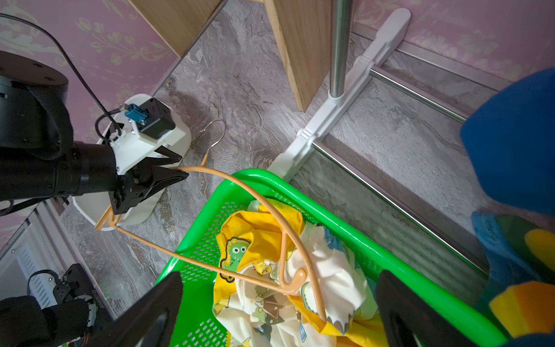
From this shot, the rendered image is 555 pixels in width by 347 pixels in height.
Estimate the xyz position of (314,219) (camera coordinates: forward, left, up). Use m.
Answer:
(0.262, -0.048, -0.055)

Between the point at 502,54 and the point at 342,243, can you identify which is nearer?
the point at 342,243

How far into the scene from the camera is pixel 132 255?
1.346 feet

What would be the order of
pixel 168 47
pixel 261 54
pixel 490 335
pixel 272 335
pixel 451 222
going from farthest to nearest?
pixel 168 47, pixel 261 54, pixel 451 222, pixel 272 335, pixel 490 335

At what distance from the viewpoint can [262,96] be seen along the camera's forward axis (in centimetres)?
42.3

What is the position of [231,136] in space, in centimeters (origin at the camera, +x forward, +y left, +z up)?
(41.9, 9.6, 7.4)

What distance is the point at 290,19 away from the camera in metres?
0.233

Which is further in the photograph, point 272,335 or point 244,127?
point 244,127

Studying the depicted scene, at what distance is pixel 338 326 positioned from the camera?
0.188 m

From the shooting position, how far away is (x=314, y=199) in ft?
1.147

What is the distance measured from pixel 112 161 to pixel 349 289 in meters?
0.303

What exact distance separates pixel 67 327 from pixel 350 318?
485 mm

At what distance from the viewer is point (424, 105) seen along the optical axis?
0.342 meters

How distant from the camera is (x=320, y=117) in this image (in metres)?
0.332

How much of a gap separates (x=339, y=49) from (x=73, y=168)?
324 millimetres

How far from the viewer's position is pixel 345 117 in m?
0.369

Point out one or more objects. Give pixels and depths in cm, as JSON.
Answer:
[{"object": "yellow dinosaur jacket", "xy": [269, 290], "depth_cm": 26.3}]

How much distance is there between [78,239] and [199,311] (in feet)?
1.166
